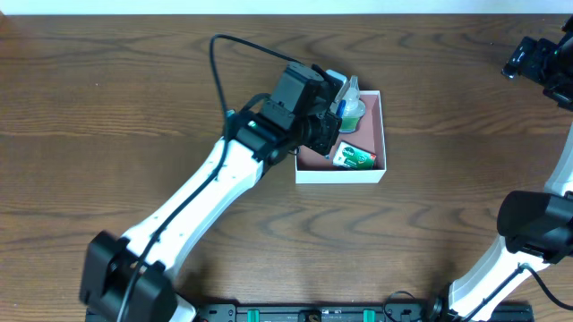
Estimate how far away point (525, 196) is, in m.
0.500
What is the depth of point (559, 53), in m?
0.577
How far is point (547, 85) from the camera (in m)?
0.621
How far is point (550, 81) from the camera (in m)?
0.613
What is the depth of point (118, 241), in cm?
42.2
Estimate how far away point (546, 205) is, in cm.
44.3
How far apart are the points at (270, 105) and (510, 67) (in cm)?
40.2
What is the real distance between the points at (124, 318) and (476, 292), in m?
0.499
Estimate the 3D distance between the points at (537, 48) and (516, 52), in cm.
3.1
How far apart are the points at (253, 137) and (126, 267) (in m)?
0.218
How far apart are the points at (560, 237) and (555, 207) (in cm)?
8.1
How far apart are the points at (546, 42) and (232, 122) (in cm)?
49.9
